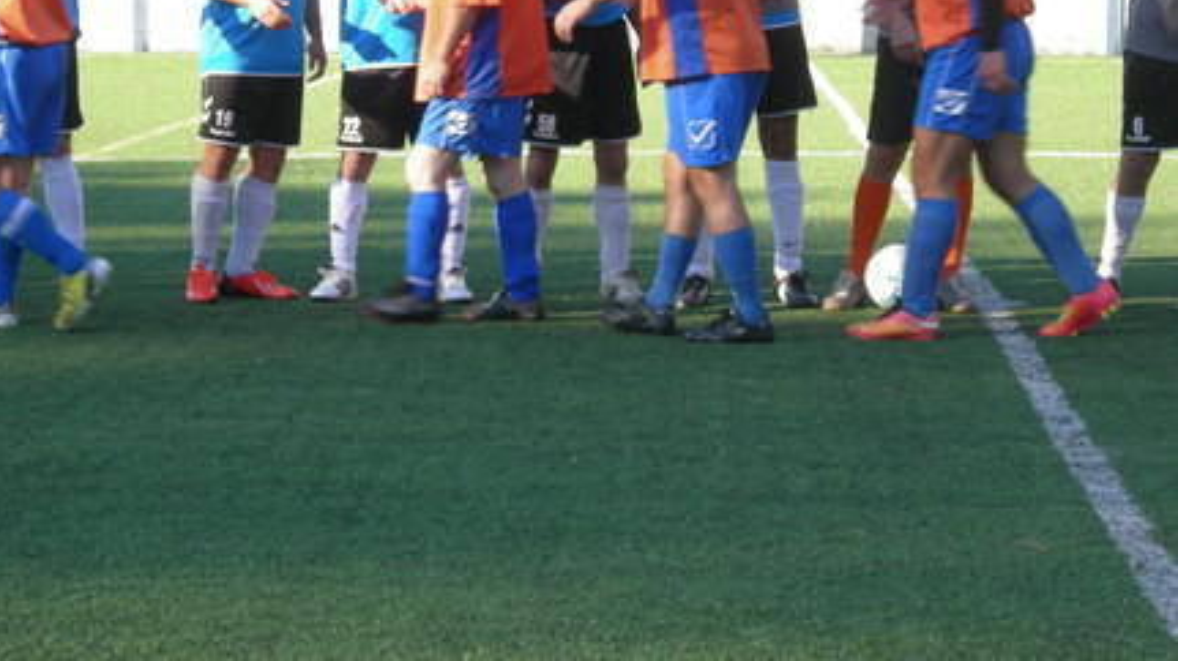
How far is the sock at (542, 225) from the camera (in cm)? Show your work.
Endpoints: (532, 189), (540, 259)
True size ≈ 24.0 cm
Apparent size = √((540 − 532)² + (259 − 189)²) = 70 px
Focal length ≈ 3830 px
Distance = focal length × true size ÷ apparent size = 3830 × 24.0 ÷ 70 = 1313.1 cm
